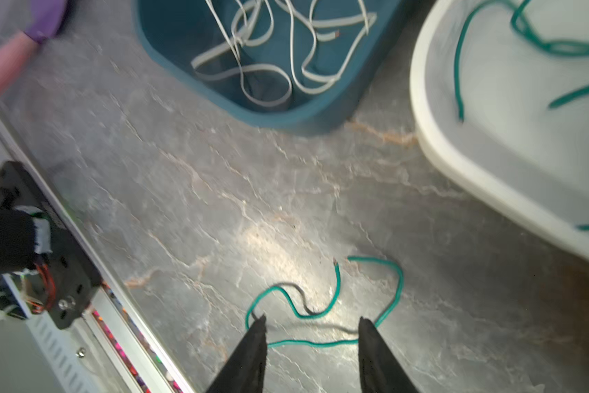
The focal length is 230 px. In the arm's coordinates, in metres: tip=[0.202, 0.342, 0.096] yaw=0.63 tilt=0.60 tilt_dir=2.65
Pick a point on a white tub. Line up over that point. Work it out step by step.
White tub: pixel (550, 165)
Spot straight below the gripper: (340, 279)
Gap right in the picture ≈ 0.128 m
Gap up in the picture ≈ 0.072 m
Picture right, in the arm's axes = (cos(yaw), sin(yaw)) = (cos(0.63), sin(0.63)) = (0.808, 0.589)
Picture up, in the arm's axes = (-sin(yaw), cos(yaw)) = (-0.589, 0.808)
Move = gap right × picture right + gap up × picture up = 0.128 × (0.808, 0.589) + 0.072 × (-0.589, 0.808) = (0.061, 0.134) m
Goal = tip + move = (0.202, 0.342) + (0.061, 0.134) = (0.263, 0.476) m
Distance to move = √(0.061² + 0.134²) = 0.147 m
Lined up already (within 0.02 m)? 0.147 ≥ 0.02, so no
